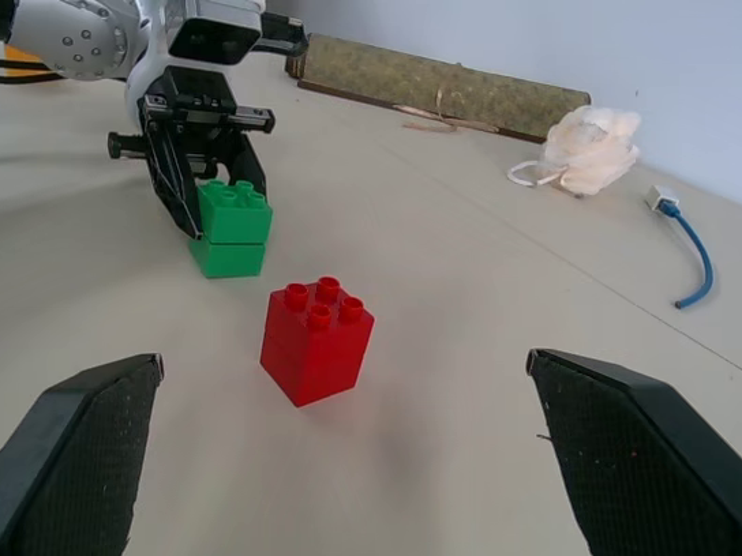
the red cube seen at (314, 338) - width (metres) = 0.042
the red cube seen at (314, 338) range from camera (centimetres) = 19.8
